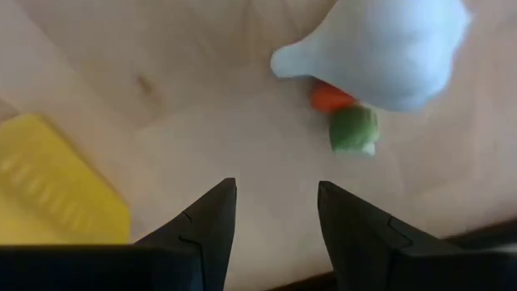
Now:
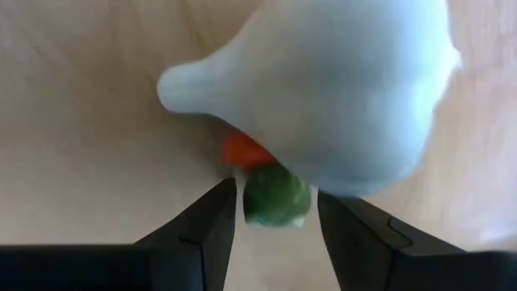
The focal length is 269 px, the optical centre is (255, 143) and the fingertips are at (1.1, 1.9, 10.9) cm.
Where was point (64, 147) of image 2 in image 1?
[210, 110]
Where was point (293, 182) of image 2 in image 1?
[366, 117]
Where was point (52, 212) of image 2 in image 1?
[200, 156]
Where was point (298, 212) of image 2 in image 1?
[370, 140]
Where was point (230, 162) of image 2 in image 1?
[319, 108]
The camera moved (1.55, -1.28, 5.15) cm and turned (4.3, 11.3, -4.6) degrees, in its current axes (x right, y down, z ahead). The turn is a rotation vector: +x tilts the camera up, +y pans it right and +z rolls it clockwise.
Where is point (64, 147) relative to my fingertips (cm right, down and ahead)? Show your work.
In image 1: (210, 110)
Lens distortion: small
Without the rotation = (210, 110) rotated by (-4.3, -11.3, 4.6) degrees = (156, 123)
Shift in x = 156 - 64 = 92 px
Pixels from centre = 156 - 255 = -99 px
Depth = (focal length × move right - pixels from centre × move ahead) / shift = (269 × 1.55 - (-99) × 5.15) / 92 = (416.95 - (-509.85)) / 92 = 926.8 / 92 = 10.1 cm
Right of the camera = (x - centre x) × depth / focal length = (64 - 255) × 10.1 / 269 = -7.2 cm
Down from the camera = (y - centre y) × depth / focal length = (147 - 143) × 10.1 / 269 = 0.2 cm
Offset = (right, down, depth) - fingertips = (-7.2, 0.2, 10.1) - (1.1, 1.9, 10.9) = (-8.3, -1.7, -0.8) cm
Would closing now pinch that exact spot? no
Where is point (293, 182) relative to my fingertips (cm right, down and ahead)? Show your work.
In image 1: (366, 117)
Lens distortion: small
Without the rotation = (366, 117) rotated by (-4.3, -11.3, 4.6) degrees = (308, 145)
Shift in y = 145 - 182 = -37 px
Pixels from centre = 145 - 143 = 2 px
Depth = (focal length × move down - pixels from centre × move ahead) / shift = (269 × (-1.28) - 2 × 5.15) / (-37) = (-344.32 - 10.3) / (-37) = -354.62 / (-37) = 9.6 cm
Right of the camera = (x - centre x) × depth / focal length = (293 - 255) × 9.6 / 269 = 1.4 cm
Down from the camera = (y - centre y) × depth / focal length = (182 - 143) × 9.6 / 269 = 1.4 cm
Offset = (right, down, depth) - fingertips = (1.4, 1.4, 9.6) - (1.1, 1.9, 10.9) = (0.3, -0.5, -1.3) cm
Would closing now pinch that exact spot? yes
